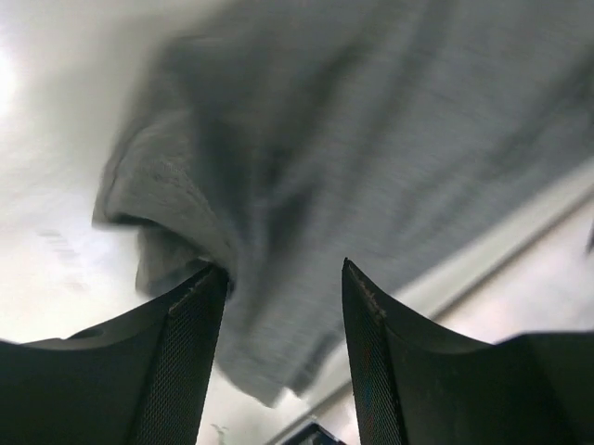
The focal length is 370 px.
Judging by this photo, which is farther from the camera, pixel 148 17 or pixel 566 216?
pixel 566 216

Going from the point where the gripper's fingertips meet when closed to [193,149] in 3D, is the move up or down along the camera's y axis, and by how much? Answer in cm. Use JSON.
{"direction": "up", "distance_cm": 5.2}

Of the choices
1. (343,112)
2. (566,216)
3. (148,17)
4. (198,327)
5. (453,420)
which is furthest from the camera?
(566,216)

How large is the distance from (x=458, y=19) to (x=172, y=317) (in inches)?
7.67

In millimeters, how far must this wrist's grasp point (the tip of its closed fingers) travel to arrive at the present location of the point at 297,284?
96

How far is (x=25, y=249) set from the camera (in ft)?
0.53

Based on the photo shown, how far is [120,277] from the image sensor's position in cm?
19.1

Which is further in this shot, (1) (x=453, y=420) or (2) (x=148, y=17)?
(2) (x=148, y=17)

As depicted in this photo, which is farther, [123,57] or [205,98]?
[205,98]

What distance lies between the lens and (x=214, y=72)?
6.27 inches

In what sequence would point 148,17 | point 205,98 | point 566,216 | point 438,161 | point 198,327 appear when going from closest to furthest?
point 198,327 < point 148,17 < point 205,98 < point 438,161 < point 566,216

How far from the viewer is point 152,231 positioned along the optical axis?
177 millimetres

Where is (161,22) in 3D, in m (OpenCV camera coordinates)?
(-0.053, -0.080, 0.142)

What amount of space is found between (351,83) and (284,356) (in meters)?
0.19

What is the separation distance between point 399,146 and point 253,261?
0.11m

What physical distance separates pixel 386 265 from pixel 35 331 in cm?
22.1

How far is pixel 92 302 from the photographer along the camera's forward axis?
0.626 feet

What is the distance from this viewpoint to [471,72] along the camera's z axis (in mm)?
207

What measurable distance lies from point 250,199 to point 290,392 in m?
0.21

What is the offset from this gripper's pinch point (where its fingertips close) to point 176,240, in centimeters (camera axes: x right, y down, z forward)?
(-5.1, -1.0, 2.5)

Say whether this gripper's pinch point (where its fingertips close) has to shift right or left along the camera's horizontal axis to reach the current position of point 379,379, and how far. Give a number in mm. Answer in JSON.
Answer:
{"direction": "right", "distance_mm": 23}

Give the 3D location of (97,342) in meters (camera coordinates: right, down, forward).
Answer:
(-0.037, 0.022, 0.067)

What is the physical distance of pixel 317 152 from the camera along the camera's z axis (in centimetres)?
20.2

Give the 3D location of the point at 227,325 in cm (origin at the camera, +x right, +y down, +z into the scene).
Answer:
(-4.4, 6.4, 23.4)

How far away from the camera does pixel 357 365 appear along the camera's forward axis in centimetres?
10.2

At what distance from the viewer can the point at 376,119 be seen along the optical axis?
0.667 ft

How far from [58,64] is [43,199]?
57 mm
